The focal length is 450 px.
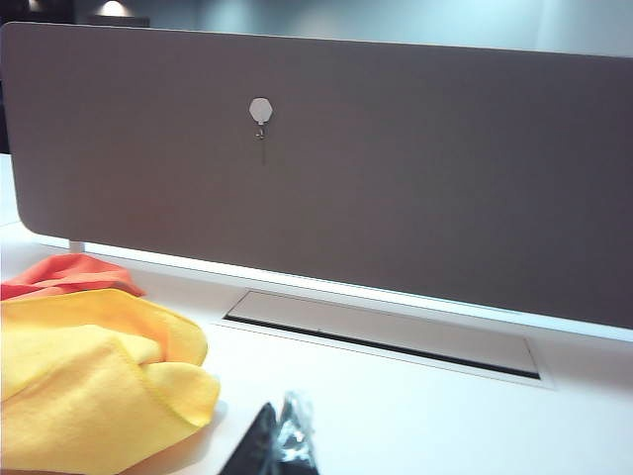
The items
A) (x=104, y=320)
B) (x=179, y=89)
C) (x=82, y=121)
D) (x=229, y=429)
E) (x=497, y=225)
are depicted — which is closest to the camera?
(x=229, y=429)

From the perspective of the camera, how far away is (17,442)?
291mm

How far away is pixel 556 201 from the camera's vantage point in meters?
0.554

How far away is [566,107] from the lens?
0.523m

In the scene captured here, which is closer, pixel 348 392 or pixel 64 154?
pixel 348 392

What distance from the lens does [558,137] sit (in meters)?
0.534

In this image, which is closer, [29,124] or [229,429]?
[229,429]

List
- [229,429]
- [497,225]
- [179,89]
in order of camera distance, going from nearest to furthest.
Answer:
[229,429]
[497,225]
[179,89]

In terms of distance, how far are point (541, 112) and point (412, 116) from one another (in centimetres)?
14.7

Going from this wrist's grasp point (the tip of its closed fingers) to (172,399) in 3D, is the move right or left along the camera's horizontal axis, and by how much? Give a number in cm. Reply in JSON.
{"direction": "left", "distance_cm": 10.9}

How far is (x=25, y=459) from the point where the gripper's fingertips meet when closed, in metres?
0.289

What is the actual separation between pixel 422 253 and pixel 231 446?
1.165ft

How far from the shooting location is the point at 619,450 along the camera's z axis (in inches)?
15.39

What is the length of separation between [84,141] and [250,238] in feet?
0.939

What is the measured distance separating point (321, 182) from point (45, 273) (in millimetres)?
380

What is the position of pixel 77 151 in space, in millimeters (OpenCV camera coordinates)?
(-366, -126, 676)

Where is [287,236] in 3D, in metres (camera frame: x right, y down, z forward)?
(-0.050, 0.000, 0.644)

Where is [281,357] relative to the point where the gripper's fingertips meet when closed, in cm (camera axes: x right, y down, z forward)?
(-3.5, 9.4, 39.1)

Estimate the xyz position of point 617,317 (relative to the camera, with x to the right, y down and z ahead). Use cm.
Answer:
(37.9, 10.4, 58.0)

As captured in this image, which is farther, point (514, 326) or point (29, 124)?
point (29, 124)

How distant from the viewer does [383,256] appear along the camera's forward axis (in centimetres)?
62.3

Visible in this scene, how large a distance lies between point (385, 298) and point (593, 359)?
0.870ft

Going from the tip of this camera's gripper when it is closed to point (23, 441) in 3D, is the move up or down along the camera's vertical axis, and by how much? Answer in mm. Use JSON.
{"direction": "down", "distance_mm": 97}

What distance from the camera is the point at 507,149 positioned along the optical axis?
549 mm

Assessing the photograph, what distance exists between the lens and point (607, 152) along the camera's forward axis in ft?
1.728

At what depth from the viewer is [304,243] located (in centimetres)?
64.2

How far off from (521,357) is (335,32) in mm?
2676
